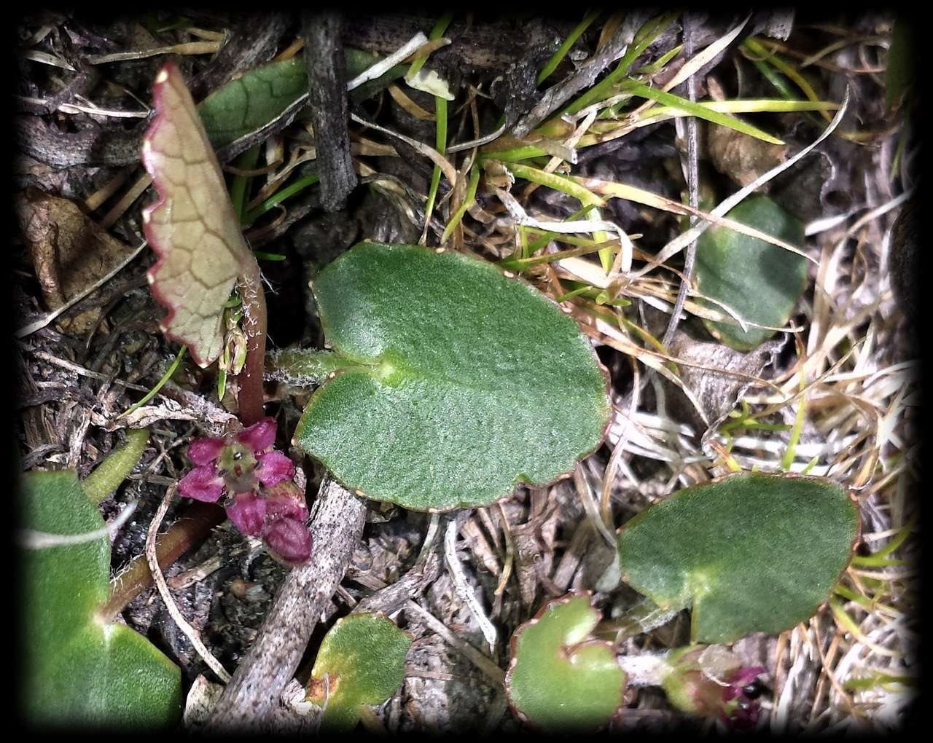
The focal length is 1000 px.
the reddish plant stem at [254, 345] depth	0.05m
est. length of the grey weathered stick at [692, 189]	0.02m
